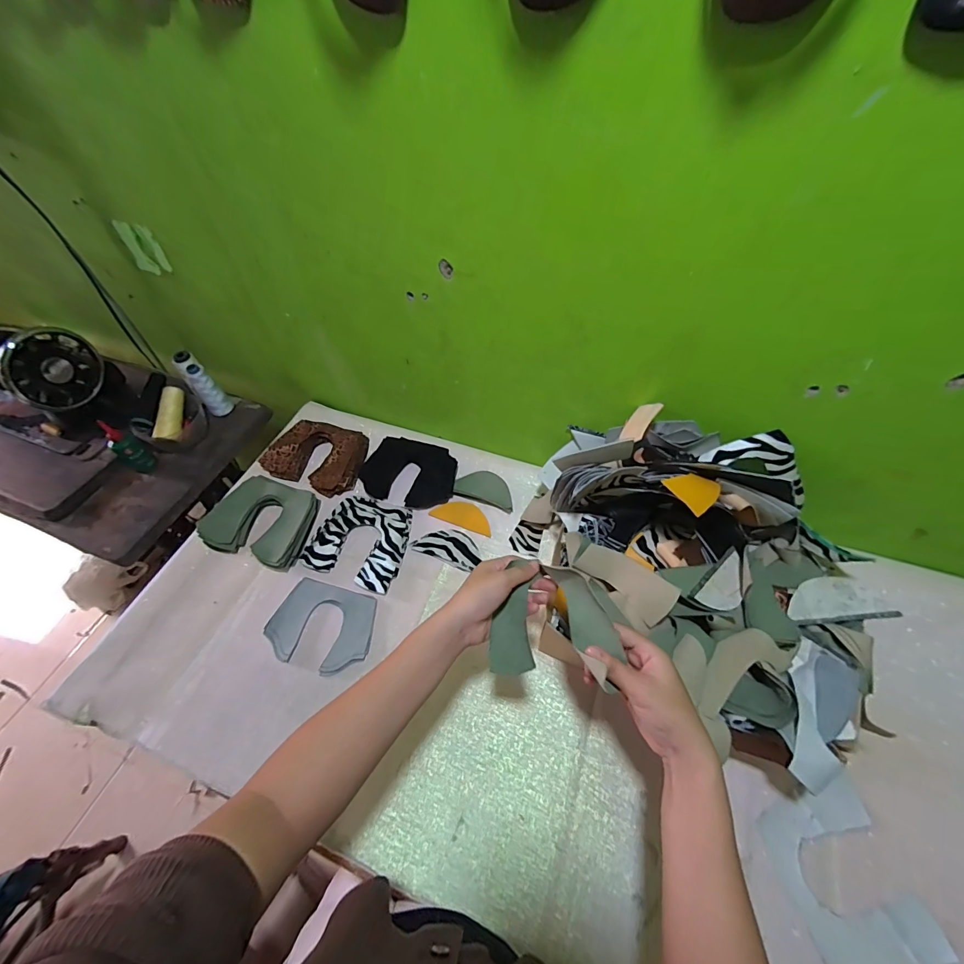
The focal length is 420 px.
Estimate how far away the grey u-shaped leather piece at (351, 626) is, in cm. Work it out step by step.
Endpoints: (266, 623), (368, 653)
Real size ≈ 15.5 cm
Apparent size = sqrt((368 - 266)^2 + (653 - 623)^2) = 106 px
Depth = focal length * real size / apparent size = 420 * 15.5 / 106 = 61.4 cm
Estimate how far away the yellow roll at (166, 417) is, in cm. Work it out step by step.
Endpoints: (178, 386), (165, 440)
Real size ≈ 10.8 cm
Apparent size = sqrt((178 - 165)^2 + (440 - 386)^2) = 56 px
Depth = focal length * real size / apparent size = 420 * 10.8 / 56 = 81.0 cm
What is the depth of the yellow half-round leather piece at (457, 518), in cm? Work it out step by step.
Endpoints: (429, 512), (491, 535)
Real size ≈ 11.3 cm
Apparent size = sqrt((491 - 429)^2 + (535 - 512)^2) = 66 px
Depth = focal length * real size / apparent size = 420 * 11.3 / 66 = 71.9 cm
